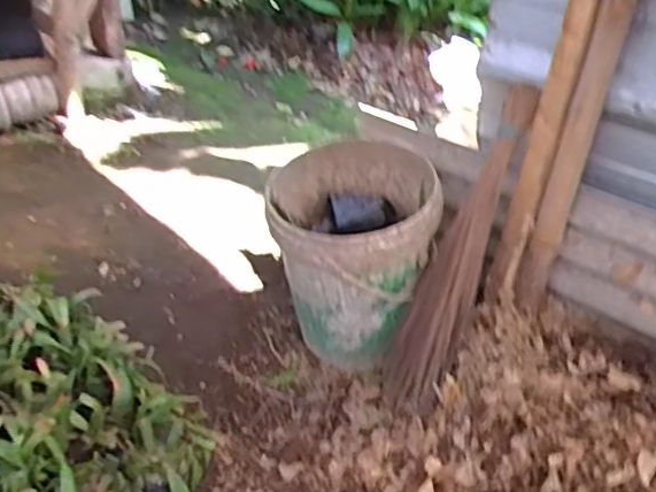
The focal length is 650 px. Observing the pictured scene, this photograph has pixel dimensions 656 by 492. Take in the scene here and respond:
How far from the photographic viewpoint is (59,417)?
907mm

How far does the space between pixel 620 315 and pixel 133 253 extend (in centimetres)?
98.9

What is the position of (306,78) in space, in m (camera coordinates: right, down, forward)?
(-0.082, -0.635, 2.483)

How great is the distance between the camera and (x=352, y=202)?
46.85 inches

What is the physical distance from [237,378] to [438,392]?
38.8 cm

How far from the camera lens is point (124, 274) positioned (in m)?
1.40

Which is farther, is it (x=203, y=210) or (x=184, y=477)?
(x=203, y=210)

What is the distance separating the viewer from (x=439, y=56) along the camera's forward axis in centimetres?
130.8

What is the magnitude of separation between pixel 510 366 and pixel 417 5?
6.426 feet

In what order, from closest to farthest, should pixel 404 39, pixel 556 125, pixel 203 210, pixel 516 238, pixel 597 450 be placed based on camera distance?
pixel 597 450, pixel 556 125, pixel 516 238, pixel 203 210, pixel 404 39

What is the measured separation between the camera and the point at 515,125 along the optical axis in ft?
3.44

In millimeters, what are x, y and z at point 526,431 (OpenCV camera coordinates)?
(277, 259, 900)

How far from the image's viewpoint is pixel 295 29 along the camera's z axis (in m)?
2.77

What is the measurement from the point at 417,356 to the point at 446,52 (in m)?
0.62

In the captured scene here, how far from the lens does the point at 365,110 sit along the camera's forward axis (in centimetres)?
127.5

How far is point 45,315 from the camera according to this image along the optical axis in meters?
1.05

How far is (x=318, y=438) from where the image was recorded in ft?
3.65

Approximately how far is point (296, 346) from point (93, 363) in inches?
16.90

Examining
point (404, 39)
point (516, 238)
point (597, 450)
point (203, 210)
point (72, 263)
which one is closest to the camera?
point (597, 450)

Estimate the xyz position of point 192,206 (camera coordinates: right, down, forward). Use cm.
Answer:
(-36.8, -10.8, 178.7)

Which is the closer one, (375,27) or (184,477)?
(184,477)

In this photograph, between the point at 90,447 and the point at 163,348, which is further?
the point at 163,348

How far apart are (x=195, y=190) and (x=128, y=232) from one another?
34.5cm
